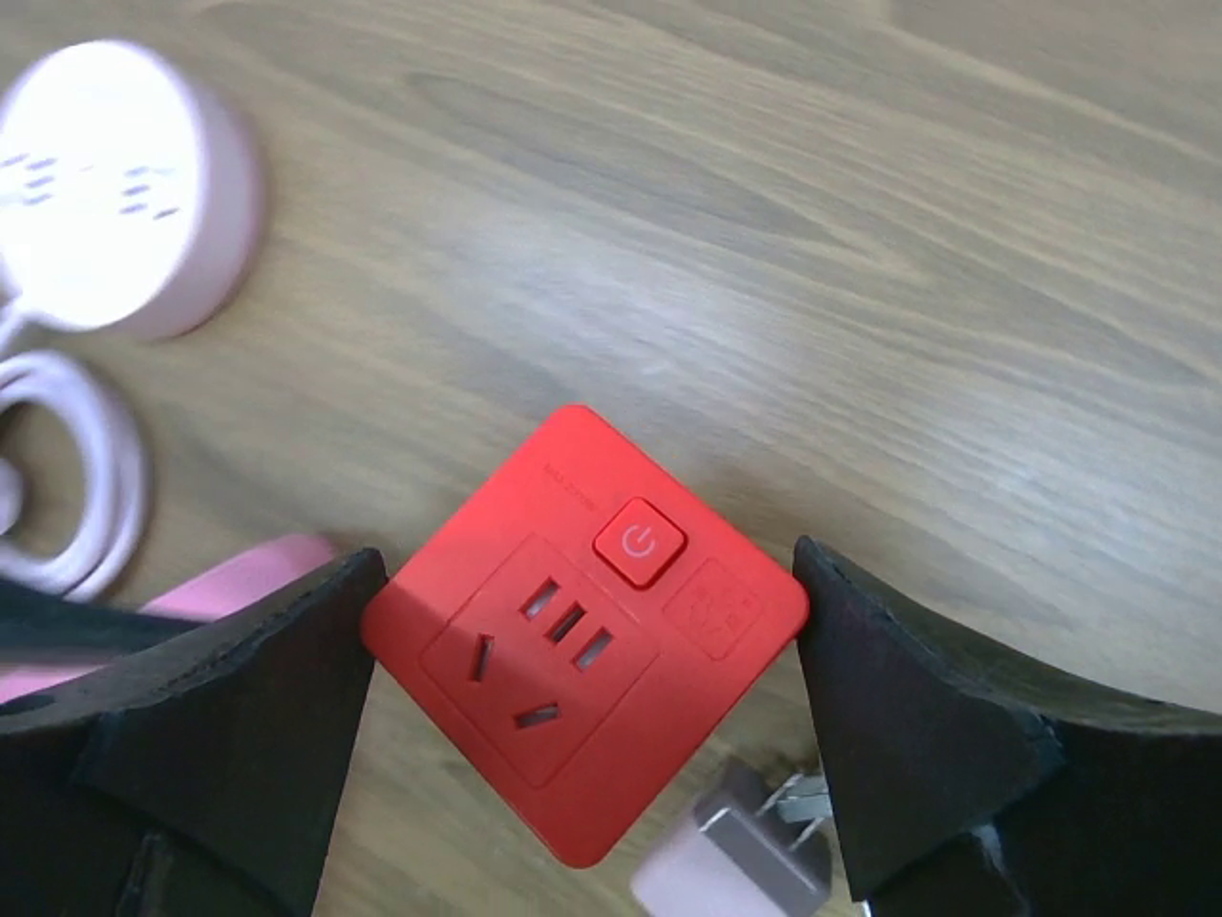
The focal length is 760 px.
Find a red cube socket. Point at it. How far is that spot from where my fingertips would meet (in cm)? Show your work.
Where the fingertips would meet: pixel (587, 561), depth ≈ 14.9 cm
Red cube socket: pixel (583, 621), depth ≈ 12.7 cm
Ahead = object depth − fingertip depth = 12.7 − 14.9 = -2.2 cm
Right of the fingertips ≈ 0.0 cm
Down from the fingertips ≈ 0.7 cm
Distance = √(ahead² + right² + down²) = √((-2.2)² + 0.0² + 0.7²) = 2.3 cm
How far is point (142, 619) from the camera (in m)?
0.148
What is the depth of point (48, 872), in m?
0.064
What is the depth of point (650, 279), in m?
0.234
